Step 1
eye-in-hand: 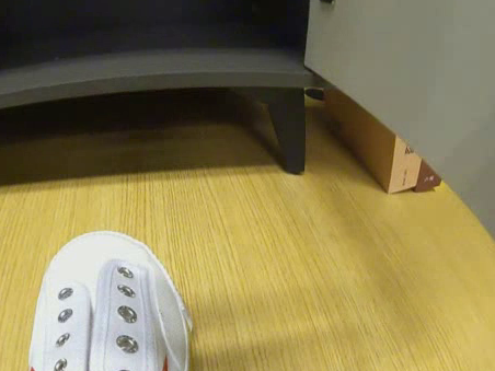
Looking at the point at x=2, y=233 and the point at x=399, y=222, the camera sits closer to the point at x=2, y=233.
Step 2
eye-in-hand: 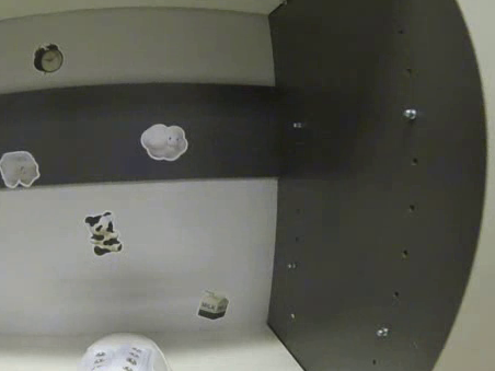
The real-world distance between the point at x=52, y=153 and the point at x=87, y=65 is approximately 11.9 centimetres.
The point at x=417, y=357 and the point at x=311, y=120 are 24.6 centimetres apart.
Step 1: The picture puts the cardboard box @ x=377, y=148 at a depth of 37.2 centimetres.
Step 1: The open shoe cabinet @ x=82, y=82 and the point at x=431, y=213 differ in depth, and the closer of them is the open shoe cabinet @ x=82, y=82.
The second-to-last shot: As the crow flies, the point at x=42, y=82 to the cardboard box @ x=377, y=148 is 33.8 centimetres.
